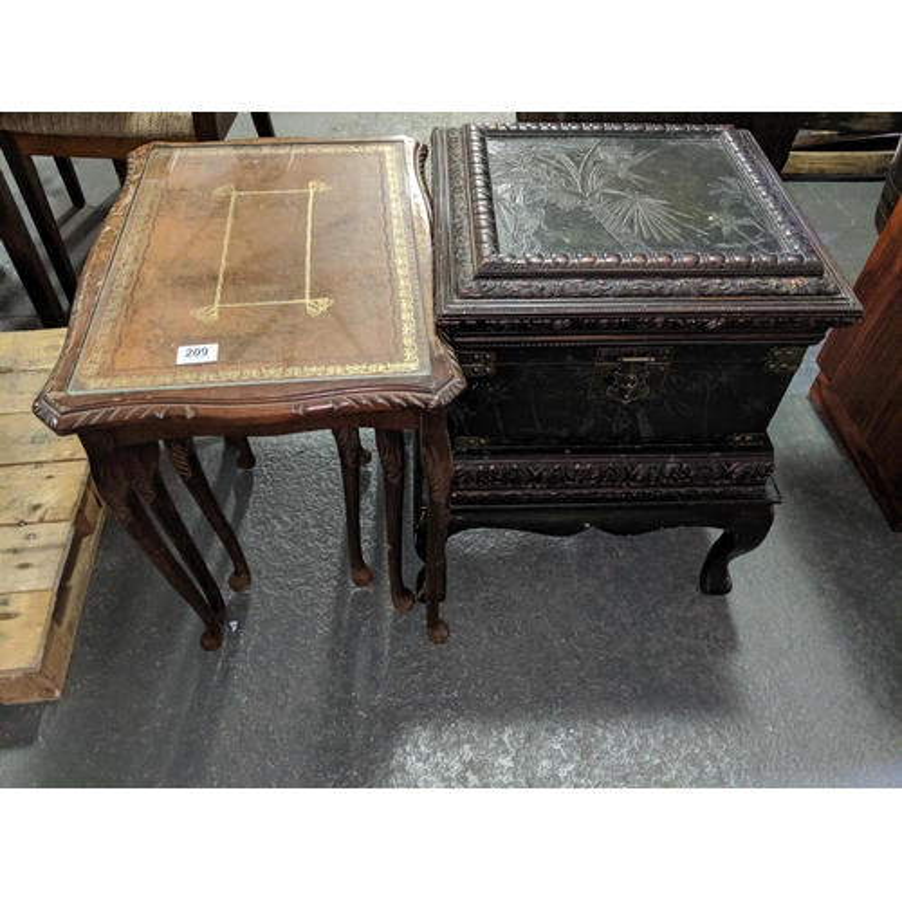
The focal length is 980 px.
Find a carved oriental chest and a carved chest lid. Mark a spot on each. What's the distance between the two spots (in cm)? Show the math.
Carved oriental chest: at (623, 323), depth ≈ 102.1 cm
Carved chest lid: at (617, 219), depth ≈ 108.6 cm
Difference across the image ≈ 12.5 cm
Depth difference = 108.6 - 102.1 = 6.5 cm
Straight-line distance = √(difference across the image² + depth difference²) = √(12.5² + 6.5²) = 14.1 cm
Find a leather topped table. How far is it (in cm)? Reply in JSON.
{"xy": [258, 332], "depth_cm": 100.0}
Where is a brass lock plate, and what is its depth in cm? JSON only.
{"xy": [630, 374], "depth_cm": 107.9}
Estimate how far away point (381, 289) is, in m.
1.045
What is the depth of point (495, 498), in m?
1.197
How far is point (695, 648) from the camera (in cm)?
133.4
